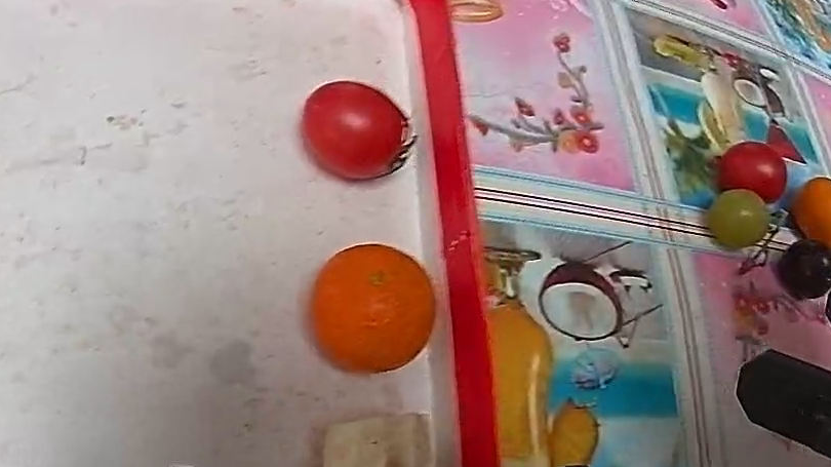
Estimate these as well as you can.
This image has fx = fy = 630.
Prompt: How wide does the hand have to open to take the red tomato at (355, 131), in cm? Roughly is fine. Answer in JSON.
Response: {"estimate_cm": 3}

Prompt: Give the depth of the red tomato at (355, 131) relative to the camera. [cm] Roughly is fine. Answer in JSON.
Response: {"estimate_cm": 19}

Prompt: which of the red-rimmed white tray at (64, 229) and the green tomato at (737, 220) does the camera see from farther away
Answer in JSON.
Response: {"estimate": "green tomato"}

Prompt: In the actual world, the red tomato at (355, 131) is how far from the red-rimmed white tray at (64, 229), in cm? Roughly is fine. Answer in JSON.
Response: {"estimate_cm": 10}

